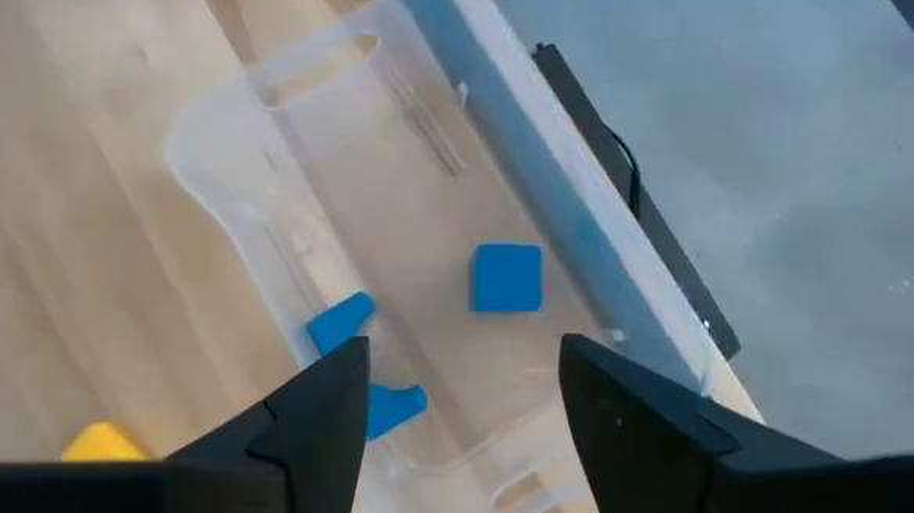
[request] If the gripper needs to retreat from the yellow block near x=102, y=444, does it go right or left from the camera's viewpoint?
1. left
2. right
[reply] 2.
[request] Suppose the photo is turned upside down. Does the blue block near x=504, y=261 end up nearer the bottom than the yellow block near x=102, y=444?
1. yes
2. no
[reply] 1.
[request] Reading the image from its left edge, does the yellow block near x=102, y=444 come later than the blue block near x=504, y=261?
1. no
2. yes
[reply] 1.
